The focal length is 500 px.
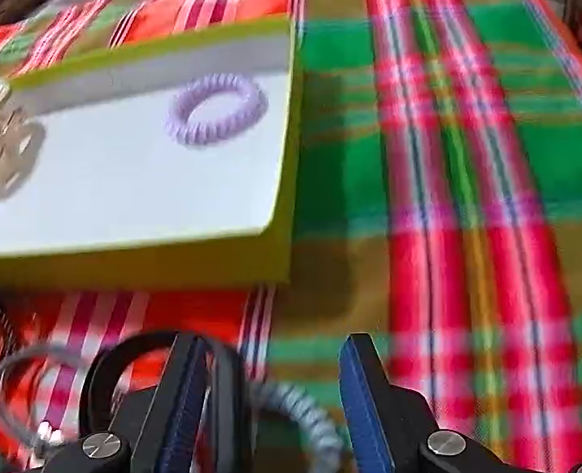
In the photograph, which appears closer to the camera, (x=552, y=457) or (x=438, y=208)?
(x=552, y=457)

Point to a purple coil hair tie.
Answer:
[216, 106]

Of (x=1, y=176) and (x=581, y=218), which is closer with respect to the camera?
(x=581, y=218)

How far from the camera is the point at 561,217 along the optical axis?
18.3cm

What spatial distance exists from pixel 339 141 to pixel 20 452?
19.5 centimetres

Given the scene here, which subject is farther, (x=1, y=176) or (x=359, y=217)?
(x=1, y=176)

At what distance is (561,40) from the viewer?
256mm

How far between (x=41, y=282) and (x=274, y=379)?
0.113 meters

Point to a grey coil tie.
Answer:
(301, 460)

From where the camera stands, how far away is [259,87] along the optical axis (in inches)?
10.43

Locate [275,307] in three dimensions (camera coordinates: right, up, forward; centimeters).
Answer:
(-0.6, -2.7, 18.6)

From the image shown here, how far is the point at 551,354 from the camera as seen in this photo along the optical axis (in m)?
0.152

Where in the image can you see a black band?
(110, 379)

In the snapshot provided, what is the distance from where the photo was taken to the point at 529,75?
0.237m

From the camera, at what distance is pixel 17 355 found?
183 millimetres

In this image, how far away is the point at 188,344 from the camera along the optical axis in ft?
0.367

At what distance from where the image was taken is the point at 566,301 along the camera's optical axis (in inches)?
6.39

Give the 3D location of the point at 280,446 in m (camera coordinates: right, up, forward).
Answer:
(-0.003, -0.068, 0.153)

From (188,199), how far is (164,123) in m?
0.067

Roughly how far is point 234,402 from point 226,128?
14.9cm
